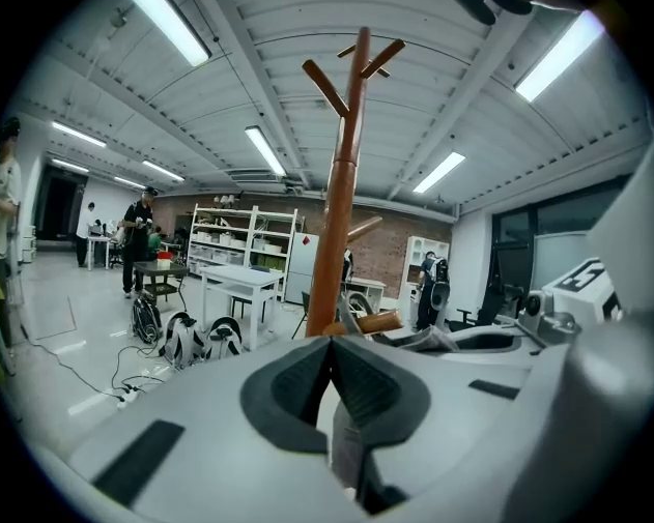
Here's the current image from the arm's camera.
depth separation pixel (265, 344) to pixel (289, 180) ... 5.2 feet
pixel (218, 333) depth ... 3.3 feet
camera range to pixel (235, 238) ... 10.9 feet
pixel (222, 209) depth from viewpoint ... 10.0 feet
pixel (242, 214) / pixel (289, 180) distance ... 4.4 feet
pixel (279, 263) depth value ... 10.6 feet
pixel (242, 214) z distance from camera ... 10.8 feet
